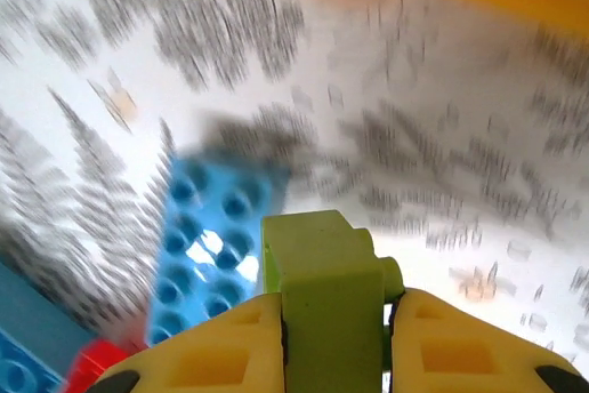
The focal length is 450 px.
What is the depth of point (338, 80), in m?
0.13
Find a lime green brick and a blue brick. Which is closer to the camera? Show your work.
Lime green brick: pixel (321, 273), depth ≈ 8.2 cm
Blue brick: pixel (207, 239), depth ≈ 12.8 cm
Compare the depths: 8.2 < 12.8
Closer to the camera: lime green brick
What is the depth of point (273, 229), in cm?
10.2
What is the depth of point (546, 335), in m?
0.13
